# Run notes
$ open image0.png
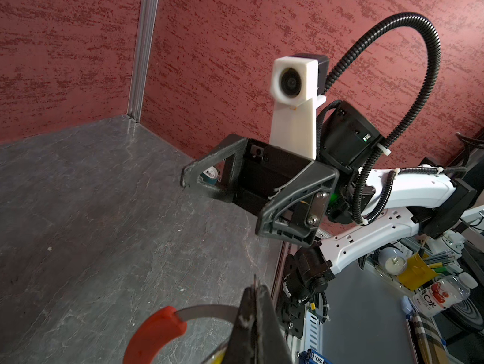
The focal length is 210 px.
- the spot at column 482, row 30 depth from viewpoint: 43.7 cm
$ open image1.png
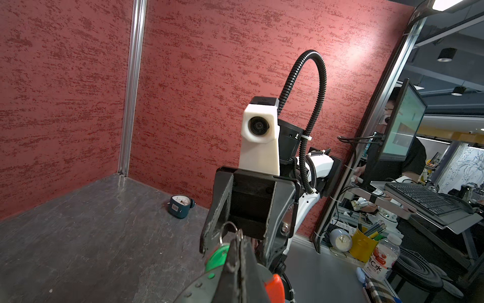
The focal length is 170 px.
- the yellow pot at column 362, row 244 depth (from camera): 76.9 cm
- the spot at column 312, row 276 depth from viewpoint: 62.7 cm
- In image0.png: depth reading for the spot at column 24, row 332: 31.7 cm
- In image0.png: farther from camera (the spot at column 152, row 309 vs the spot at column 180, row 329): the spot at column 152, row 309
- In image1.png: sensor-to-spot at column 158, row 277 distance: 47.2 cm
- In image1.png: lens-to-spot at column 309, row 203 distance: 49.7 cm
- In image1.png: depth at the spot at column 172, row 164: 86.7 cm
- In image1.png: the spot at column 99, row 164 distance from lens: 76.8 cm
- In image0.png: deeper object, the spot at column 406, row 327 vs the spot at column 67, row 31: the spot at column 406, row 327
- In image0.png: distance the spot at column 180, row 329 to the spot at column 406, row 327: 80.9 cm
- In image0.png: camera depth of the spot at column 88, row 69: 62.0 cm
